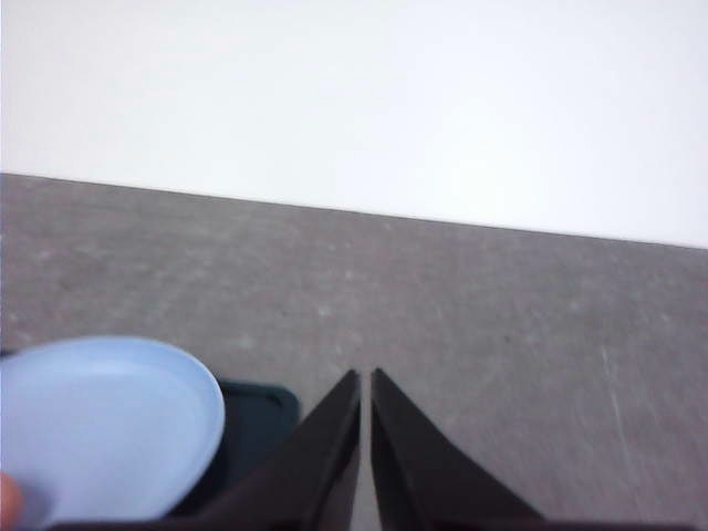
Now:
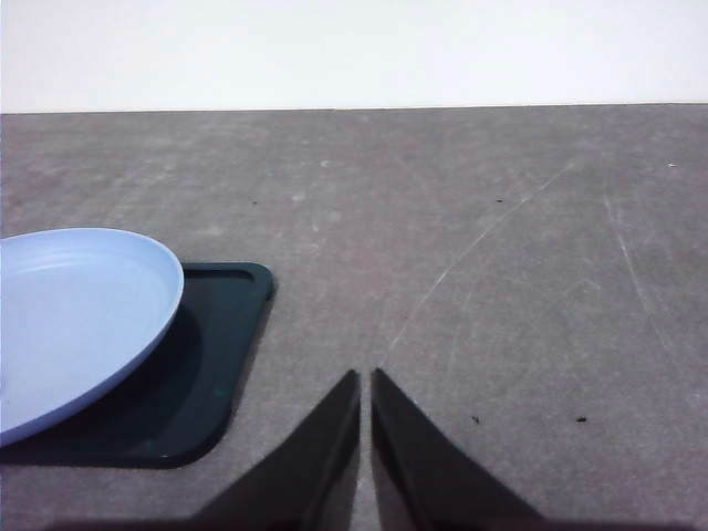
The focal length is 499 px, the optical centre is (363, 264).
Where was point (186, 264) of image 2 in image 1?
[223, 384]
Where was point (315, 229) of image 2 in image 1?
[339, 351]
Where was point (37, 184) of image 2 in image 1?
[84, 267]
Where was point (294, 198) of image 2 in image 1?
[321, 313]
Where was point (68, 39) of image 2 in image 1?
[125, 123]
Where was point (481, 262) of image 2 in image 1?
[488, 409]
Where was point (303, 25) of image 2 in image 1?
[342, 140]
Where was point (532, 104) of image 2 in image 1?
[542, 230]
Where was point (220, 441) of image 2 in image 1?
out of view
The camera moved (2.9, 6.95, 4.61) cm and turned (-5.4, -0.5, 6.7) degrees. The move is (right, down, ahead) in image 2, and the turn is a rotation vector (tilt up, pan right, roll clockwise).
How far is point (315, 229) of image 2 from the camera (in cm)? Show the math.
Same point in image 1: (339, 351)
Lens distortion: small
Without the rotation = (339, 351) rotated by (5.4, 0.5, -6.7) degrees = (351, 305)
Shift in y = 305 - 229 = 76 px
Pixels from centre = 305 - 264 = 41 px
Depth = (focal length × move down - pixels from centre × move ahead) / shift = (499 × 6.95 - 41 × 4.61) / 76 = (3468.05 - 189.01) / 76 = 3279.04 / 76 = 43.1 cm
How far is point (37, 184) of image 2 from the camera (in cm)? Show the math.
Same point in image 1: (84, 267)
Lens distortion: small
Without the rotation = (84, 267) rotated by (5.4, 0.5, -6.7) degrees = (89, 252)
Shift in y = 252 - 184 = 68 px
Pixels from centre = 252 - 264 = -12 px
Depth = (focal length × move down - pixels from centre × move ahead) / shift = (499 × 6.95 - (-12) × 4.61) / 68 = (3468.05 - (-55.32)) / 68 = 3523.37 / 68 = 51.8 cm
